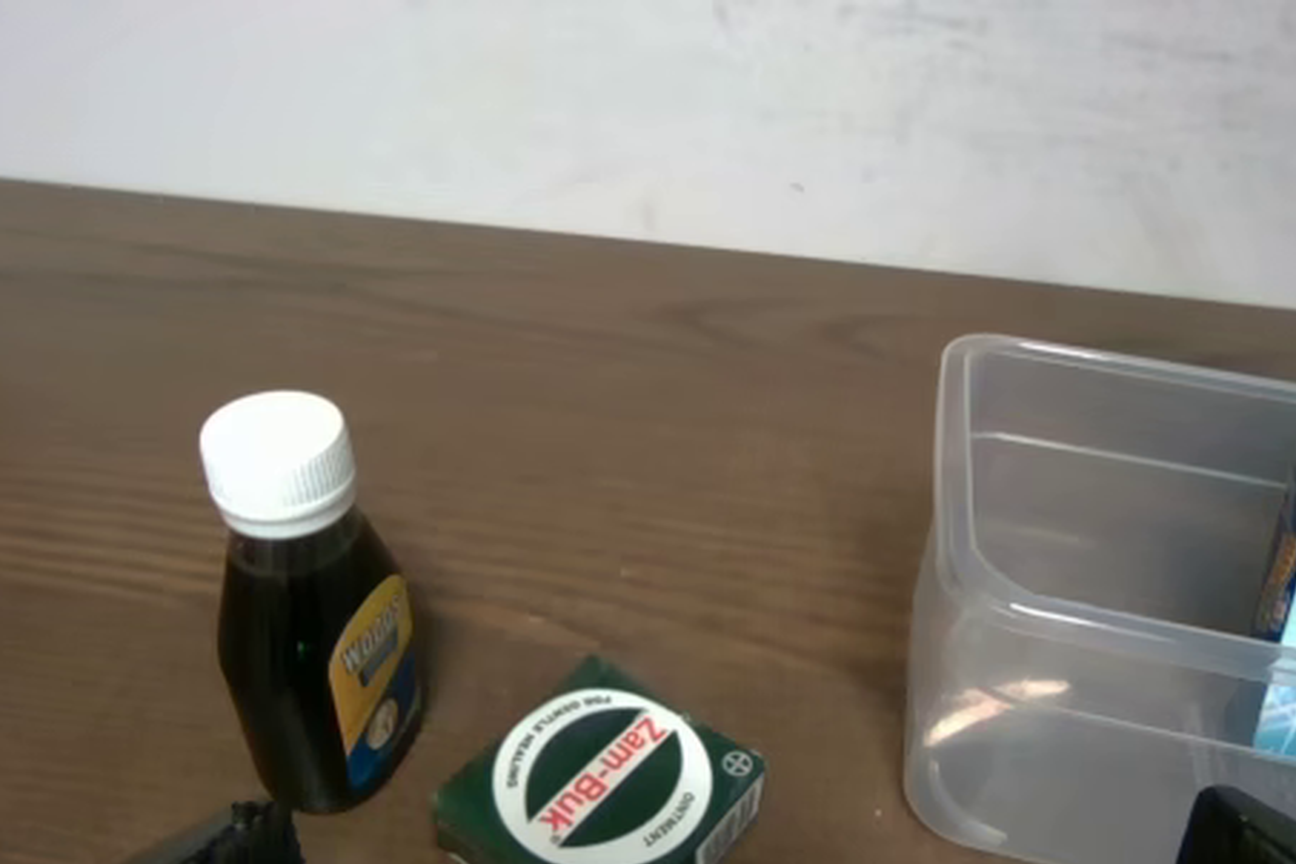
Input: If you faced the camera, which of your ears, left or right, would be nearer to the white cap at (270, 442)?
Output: right
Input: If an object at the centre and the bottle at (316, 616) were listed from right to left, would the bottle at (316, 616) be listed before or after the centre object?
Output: after
